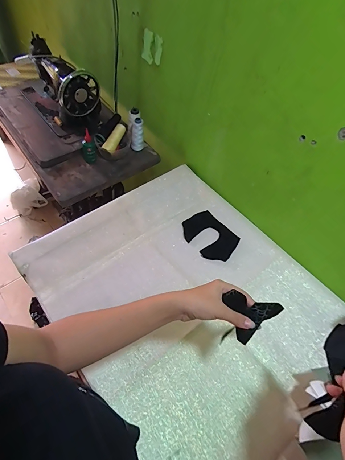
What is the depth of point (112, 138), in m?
0.90
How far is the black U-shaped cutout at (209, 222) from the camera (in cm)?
76.8
